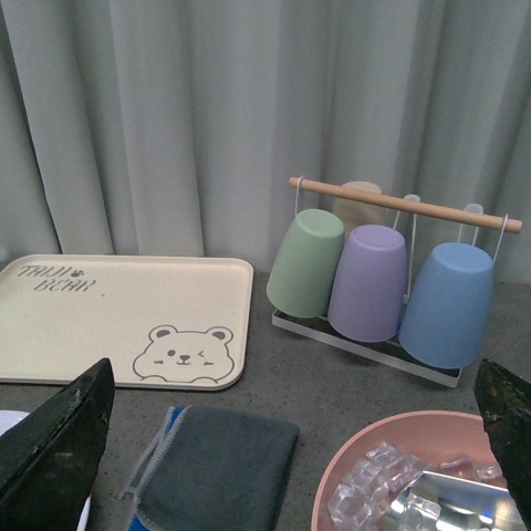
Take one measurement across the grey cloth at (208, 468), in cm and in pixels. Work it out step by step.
Real span ≈ 13.7 cm
Opposite edges: (134, 468), (289, 468)
Span in the image = 289 - 134 = 155 px
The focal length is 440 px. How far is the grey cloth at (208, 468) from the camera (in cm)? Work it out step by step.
Distance = focal length · real span / span in the image = 440 · 13.7 / 155 = 38.9 cm
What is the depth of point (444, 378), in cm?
48.3
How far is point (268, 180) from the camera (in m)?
0.617
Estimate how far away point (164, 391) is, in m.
0.482
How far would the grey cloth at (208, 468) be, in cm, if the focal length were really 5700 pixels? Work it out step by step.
Distance = focal length · real span / span in the image = 5700 · 13.7 / 155 = 503.8 cm
